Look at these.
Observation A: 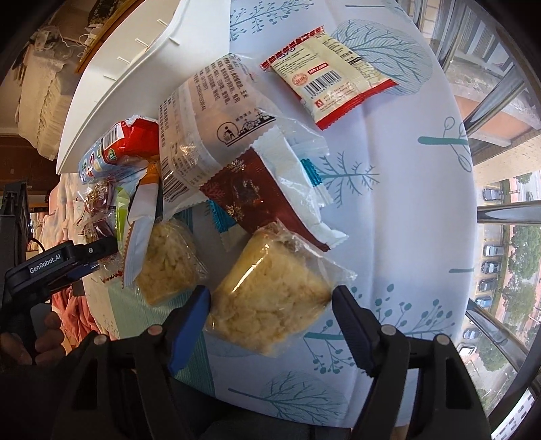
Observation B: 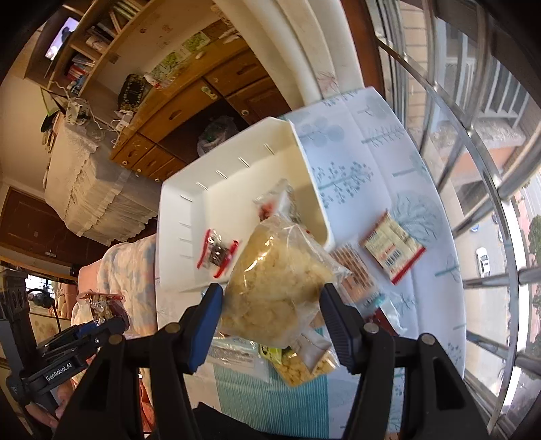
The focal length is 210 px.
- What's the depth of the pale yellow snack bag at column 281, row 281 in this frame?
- 4.7 in
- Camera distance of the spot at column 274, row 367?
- 11.1 in
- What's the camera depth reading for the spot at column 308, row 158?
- 14.2 in
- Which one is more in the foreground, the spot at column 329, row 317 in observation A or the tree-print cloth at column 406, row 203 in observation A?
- the tree-print cloth at column 406, row 203 in observation A
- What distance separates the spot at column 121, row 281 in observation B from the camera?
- 32.2 in
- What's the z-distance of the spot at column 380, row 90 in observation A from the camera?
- 3.6 in
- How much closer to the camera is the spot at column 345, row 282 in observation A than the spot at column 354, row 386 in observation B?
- 4.4 in
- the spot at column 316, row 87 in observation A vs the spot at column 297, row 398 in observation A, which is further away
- the spot at column 297, row 398 in observation A
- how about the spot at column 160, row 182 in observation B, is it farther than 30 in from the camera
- yes
